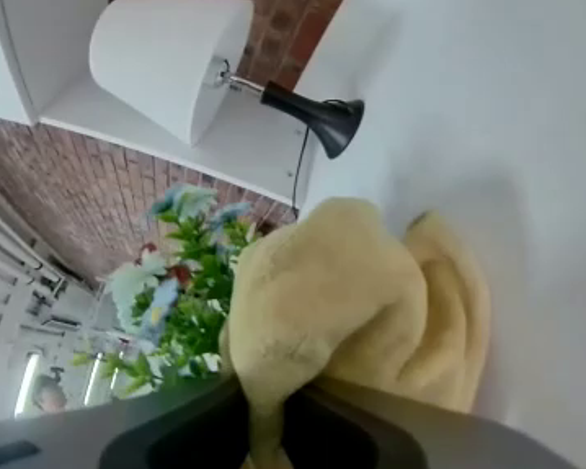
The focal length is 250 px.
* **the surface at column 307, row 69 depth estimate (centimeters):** 44
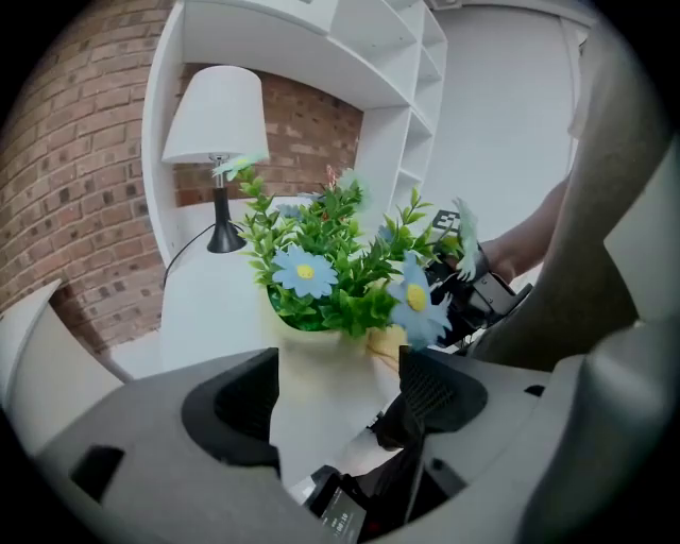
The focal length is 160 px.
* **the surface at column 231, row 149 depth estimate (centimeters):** 19
